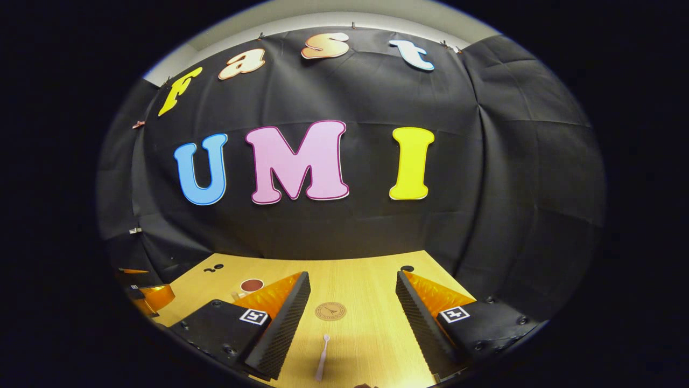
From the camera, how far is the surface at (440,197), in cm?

63

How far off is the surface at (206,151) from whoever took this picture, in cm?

50

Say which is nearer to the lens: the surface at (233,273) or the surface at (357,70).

surface at (357,70)

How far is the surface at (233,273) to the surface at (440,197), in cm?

94

